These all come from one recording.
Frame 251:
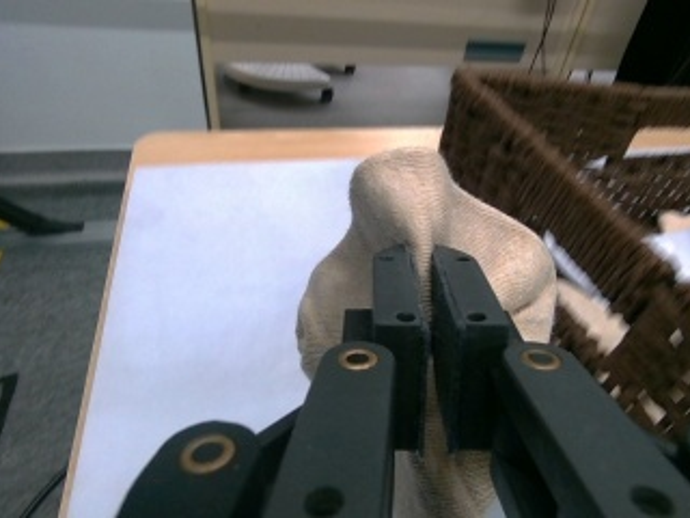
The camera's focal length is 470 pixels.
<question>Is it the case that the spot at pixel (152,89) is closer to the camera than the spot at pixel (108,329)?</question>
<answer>no</answer>
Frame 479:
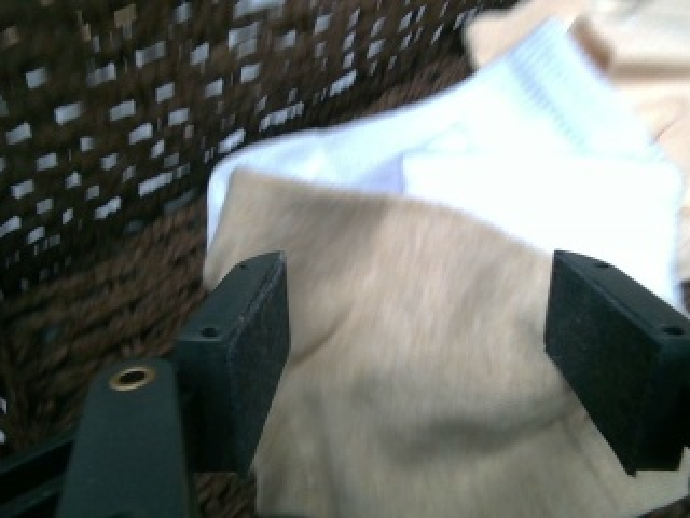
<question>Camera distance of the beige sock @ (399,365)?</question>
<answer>about 12.5 cm</answer>
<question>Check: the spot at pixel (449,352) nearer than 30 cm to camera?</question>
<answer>yes</answer>
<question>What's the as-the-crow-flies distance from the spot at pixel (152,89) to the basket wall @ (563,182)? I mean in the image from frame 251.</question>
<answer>about 139.4 cm</answer>
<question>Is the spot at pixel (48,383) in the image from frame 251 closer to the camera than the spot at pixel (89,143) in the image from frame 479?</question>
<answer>no</answer>
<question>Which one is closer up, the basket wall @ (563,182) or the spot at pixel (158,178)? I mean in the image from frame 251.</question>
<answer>the basket wall @ (563,182)</answer>
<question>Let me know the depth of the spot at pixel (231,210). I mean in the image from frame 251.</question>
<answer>about 34.9 cm</answer>
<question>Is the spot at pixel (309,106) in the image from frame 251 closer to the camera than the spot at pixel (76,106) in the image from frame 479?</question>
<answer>no</answer>
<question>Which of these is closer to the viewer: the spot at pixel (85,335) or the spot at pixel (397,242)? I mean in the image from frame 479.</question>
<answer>the spot at pixel (397,242)</answer>
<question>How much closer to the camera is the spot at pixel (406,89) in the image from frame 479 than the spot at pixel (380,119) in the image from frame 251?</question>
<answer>171.6 cm</answer>
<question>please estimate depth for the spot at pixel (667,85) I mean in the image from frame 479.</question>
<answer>about 15.9 cm</answer>
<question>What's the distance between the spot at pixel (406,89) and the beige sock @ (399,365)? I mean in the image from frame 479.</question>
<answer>about 12.0 cm</answer>
